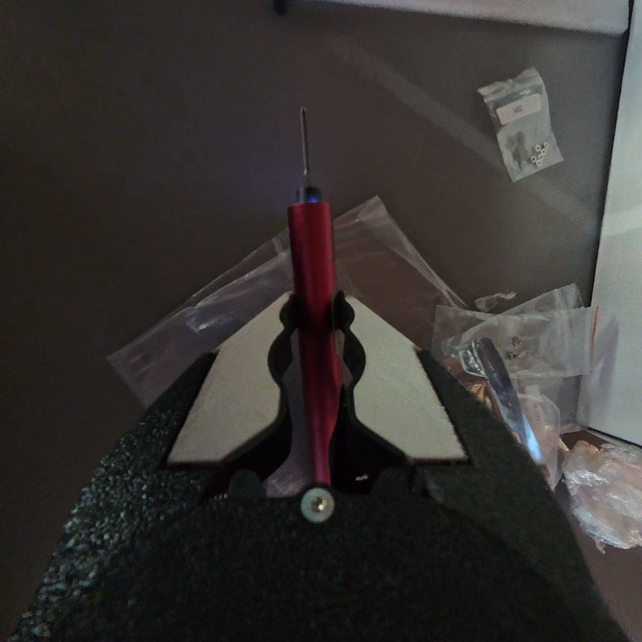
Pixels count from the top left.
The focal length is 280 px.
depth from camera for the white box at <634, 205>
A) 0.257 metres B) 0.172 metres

B

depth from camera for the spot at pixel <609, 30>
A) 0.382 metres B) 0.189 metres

B

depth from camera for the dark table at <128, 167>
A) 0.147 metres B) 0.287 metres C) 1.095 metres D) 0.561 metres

A

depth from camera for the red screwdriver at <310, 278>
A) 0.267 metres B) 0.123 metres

B

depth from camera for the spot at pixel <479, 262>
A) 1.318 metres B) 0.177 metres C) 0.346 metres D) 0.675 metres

B

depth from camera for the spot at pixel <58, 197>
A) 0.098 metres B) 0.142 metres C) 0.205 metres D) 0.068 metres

B

